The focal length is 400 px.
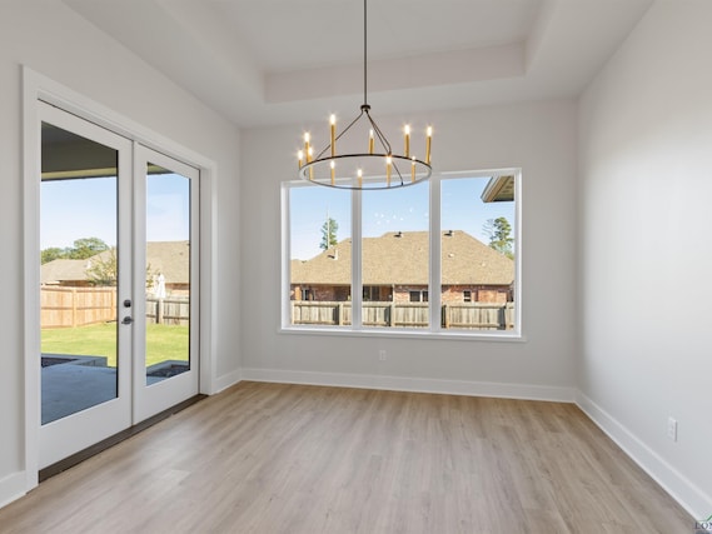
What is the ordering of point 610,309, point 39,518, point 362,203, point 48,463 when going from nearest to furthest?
point 39,518
point 48,463
point 610,309
point 362,203

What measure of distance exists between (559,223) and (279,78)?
313 cm

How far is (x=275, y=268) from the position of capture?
4658 millimetres

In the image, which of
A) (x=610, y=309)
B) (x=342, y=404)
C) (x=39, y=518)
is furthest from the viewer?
(x=342, y=404)

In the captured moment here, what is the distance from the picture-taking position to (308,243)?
15.5 feet

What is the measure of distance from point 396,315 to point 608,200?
2292 millimetres

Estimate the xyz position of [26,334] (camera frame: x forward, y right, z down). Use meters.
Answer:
(2.27, -1.88, 0.39)

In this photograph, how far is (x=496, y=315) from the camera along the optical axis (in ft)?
14.1

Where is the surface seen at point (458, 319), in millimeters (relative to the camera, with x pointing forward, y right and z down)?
(4357, 1108, 569)

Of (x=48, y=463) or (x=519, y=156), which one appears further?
(x=519, y=156)

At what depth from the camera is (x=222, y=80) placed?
351 centimetres

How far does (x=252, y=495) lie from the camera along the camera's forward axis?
2265 mm

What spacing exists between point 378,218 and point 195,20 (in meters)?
2.50

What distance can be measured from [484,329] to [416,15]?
119 inches

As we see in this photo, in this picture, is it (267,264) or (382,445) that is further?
(267,264)

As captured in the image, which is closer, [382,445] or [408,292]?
[382,445]

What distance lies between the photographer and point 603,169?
10.9ft

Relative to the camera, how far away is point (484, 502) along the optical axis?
2.23 meters

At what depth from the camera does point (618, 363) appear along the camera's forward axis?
307cm

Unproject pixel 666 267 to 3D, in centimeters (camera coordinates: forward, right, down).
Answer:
(243, 186, 0)

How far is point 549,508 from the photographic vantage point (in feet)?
7.11

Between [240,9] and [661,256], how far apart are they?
338 centimetres

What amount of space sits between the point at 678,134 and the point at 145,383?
4160 mm
